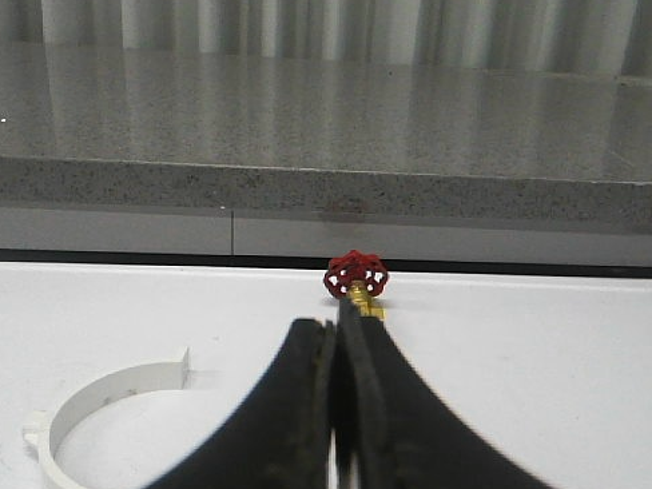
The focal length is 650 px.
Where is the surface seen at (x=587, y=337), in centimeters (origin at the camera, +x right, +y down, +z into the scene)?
(20.4, 7.2, 51.8)

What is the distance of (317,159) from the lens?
584 mm

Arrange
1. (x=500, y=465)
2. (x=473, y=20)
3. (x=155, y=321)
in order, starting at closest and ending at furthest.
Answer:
1. (x=500, y=465)
2. (x=155, y=321)
3. (x=473, y=20)

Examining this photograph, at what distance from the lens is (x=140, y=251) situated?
60.5 centimetres

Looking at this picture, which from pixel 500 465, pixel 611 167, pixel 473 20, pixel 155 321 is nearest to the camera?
pixel 500 465

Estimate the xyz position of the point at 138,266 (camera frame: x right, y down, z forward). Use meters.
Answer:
(-0.168, 0.019, 0.593)

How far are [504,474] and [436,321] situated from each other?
46.5 centimetres

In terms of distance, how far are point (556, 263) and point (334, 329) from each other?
0.541m

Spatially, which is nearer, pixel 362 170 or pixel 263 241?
pixel 362 170

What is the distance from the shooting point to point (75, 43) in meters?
1.131

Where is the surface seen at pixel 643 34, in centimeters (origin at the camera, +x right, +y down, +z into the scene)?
(55.1, -36.5, 112.2)

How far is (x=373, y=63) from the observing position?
3.684ft

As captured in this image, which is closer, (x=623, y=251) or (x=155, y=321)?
(x=155, y=321)

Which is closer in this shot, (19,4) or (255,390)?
(255,390)

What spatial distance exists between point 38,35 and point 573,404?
3.520 feet

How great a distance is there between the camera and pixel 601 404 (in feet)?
1.443

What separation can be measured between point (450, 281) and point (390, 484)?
535 mm

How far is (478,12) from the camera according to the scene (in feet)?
3.561

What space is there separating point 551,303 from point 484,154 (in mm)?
157

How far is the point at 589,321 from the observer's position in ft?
1.769

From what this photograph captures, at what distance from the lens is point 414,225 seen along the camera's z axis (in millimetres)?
600

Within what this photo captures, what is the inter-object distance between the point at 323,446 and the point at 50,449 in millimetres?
327

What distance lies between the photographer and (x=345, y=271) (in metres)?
0.534
